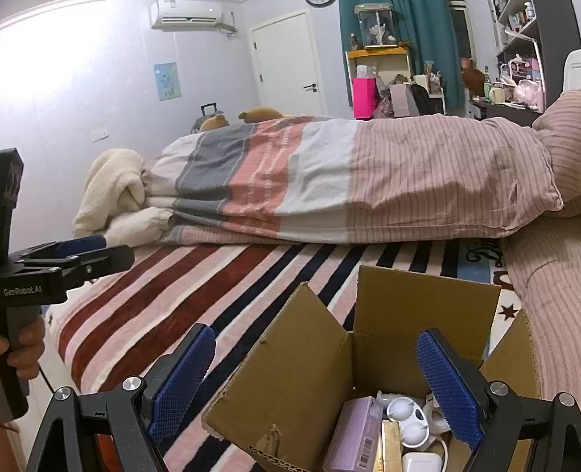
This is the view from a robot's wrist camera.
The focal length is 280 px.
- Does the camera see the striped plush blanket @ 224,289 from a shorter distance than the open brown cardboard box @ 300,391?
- Nope.
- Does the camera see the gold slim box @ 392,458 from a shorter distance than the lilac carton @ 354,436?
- Yep.
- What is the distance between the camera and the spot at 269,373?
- ~17.9 cm.
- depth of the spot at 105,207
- ~74.7 cm.
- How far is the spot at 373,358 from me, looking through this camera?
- ~25.1 cm.
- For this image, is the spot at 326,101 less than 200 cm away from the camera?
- Nope.
